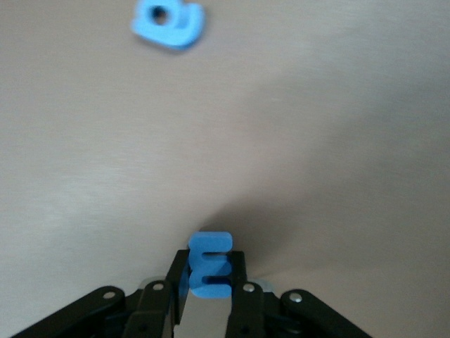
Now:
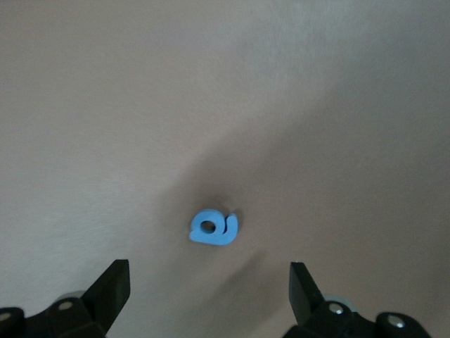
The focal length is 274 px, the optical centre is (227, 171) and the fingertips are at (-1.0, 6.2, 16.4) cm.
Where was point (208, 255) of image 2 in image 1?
[155, 67]
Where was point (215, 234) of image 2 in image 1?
[168, 28]
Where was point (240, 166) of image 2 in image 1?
out of view
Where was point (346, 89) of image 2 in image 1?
out of view
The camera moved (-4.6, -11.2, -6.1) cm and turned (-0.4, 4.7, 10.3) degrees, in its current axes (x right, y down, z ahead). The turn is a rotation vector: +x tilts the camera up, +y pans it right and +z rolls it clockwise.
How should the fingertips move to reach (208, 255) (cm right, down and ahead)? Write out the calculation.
In image 1: (155, 67)
Lens distortion: small
With the camera's turn undone = (155, 67) rotated by (0.4, -4.7, -10.3) degrees = (112, 79)
Shift in y = 79 - 255 = -176 px
Pixels from centre = 79 - 171 = -92 px
Depth = (focal length * move down - pixels from centre * move ahead) / shift = (274 * (-11.2) - (-92) * (-6.1)) / (-176) = (-3068.8 - 561.2) / (-176) = -3630 / (-176) = 20.6 cm
Right of the camera = (x - centre x) * depth / focal length = (208 - 227) * 20.6 / 274 = -1.4 cm
Down from the camera = (y - centre y) * depth / focal length = (255 - 171) * 20.6 / 274 = 6.3 cm
From the fingertips = (right, down, depth) - fingertips = (-1.4, 6.3, 20.6) - (-1.0, 6.2, 16.4) = (-0.4, 0.1, 4.2) cm
If I closed now, would that point be between the fingertips? no
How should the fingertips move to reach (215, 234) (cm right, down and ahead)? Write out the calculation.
In image 1: (168, 28)
Lens distortion: small
With the camera's turn undone = (168, 28) rotated by (0.4, -4.7, -10.3) degrees = (118, 37)
Shift in y = 37 - 234 = -197 px
Pixels from centre = 37 - 171 = -134 px
Depth = (focal length * move down - pixels from centre * move ahead) / shift = (274 * (-11.2) - (-134) * (-6.1)) / (-197) = (-3068.8 - 817.4) / (-197) = -3886.2 / (-197) = 19.7 cm
Right of the camera = (x - centre x) * depth / focal length = (215 - 227) * 19.7 / 274 = -0.9 cm
Down from the camera = (y - centre y) * depth / focal length = (234 - 171) * 19.7 / 274 = 4.5 cm
From the fingertips = (right, down, depth) - fingertips = (-0.9, 4.5, 19.7) - (-1.0, 6.2, 16.4) = (0.1, -1.7, 3.3) cm
If I closed now, would that point be between the fingertips? no
